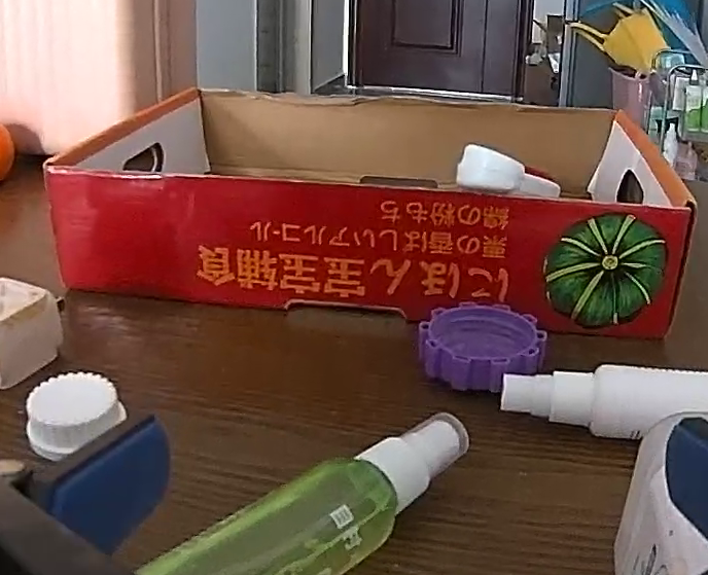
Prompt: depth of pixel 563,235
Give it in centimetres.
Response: In camera coordinates, pixel 563,235 has a depth of 34.1 cm.

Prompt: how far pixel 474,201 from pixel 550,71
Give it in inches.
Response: The distance separating pixel 474,201 and pixel 550,71 is roughly 154.1 in.

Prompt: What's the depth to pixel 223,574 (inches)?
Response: Relative to the camera, pixel 223,574 sits at a depth of 7.4 in.

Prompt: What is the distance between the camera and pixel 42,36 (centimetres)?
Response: The distance from the camera to pixel 42,36 is 57.6 cm.

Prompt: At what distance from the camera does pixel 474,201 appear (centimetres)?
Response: The distance between the lens and pixel 474,201 is 34.0 cm.

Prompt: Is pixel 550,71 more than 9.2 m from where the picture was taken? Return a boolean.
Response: False

